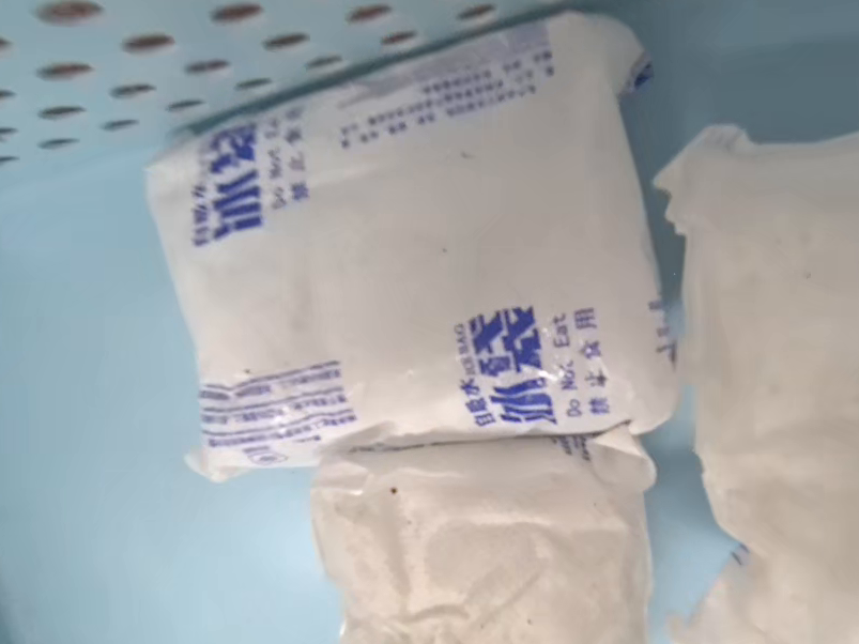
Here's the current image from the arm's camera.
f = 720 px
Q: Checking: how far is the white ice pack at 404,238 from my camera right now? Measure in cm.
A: ~12.7 cm
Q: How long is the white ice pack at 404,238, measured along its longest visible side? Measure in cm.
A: ~8.9 cm
